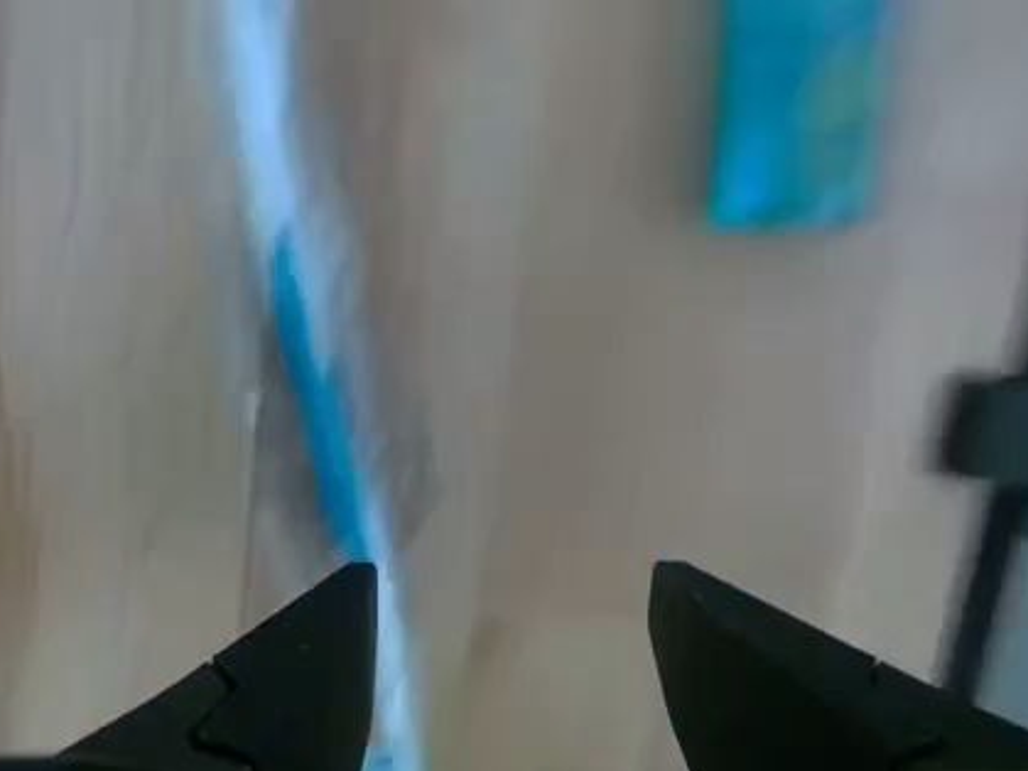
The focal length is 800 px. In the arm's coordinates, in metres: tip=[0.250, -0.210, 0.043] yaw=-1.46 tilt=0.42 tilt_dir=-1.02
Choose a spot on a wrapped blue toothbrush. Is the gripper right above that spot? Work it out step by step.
Wrapped blue toothbrush: pixel (300, 320)
Spot straight below the gripper: (404, 513)
Error right in the picture ~ -0.019 m
Error up in the picture ~ 0.036 m
Picture right, in the arm's axes = (cos(yaw), sin(yaw)) = (cos(-1.46), sin(-1.46)) = (0.111, -0.994)
Picture up, in the arm's axes = (-sin(yaw), cos(yaw)) = (0.994, 0.111)
Move = error right * picture right + error up * picture up = -0.019 * (0.111, -0.994) + 0.036 * (0.994, 0.111) = (0.034, 0.023) m
Target = tip + move = (0.250, -0.210) + (0.034, 0.023) = (0.284, -0.187) m
Distance to move = sqrt(0.034**2 + 0.023**2) = 0.041 m
Lined up (within 0.02 m)? 0.041 >= 0.02, so no
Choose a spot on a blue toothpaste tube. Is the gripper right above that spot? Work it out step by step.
Blue toothpaste tube: pixel (796, 111)
Spot straight below the gripper: (404, 513)
Error right in the picture ~ 0.067 m
Error up in the picture ~ 0.073 m
Picture right, in the arm's axes = (cos(yaw), sin(yaw)) = (cos(-1.46), sin(-1.46)) = (0.111, -0.994)
Picture up, in the arm's axes = (-sin(yaw), cos(yaw)) = (0.994, 0.111)
Move = error right * picture right + error up * picture up = 0.067 * (0.111, -0.994) + 0.073 * (0.994, 0.111) = (0.080, -0.058) m
Target = tip + move = (0.250, -0.210) + (0.080, -0.058) = (0.330, -0.268) m
Distance to move = sqrt(0.080**2 + (-0.058)**2) = 0.099 m
Lined up (within 0.02 m)? 0.099 >= 0.02, so no
